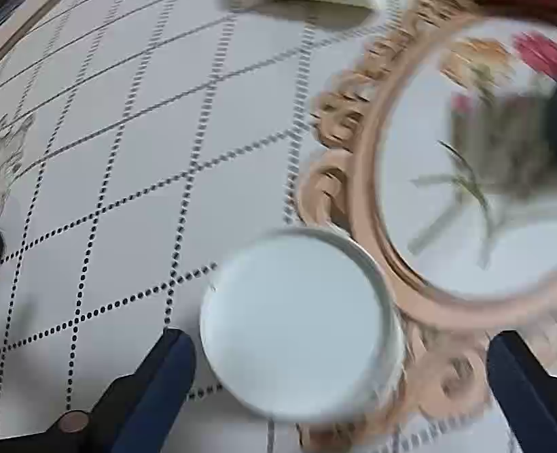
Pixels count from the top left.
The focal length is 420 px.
What's the distance from my viewpoint to the point at x=88, y=160, in inches?
=> 9.4
How far off is the point at x=85, y=284 from whoever took this picture, in inches?
=> 8.2
How far does the point at x=81, y=220 lie from the point of view of this shot, in inches?
=> 8.8
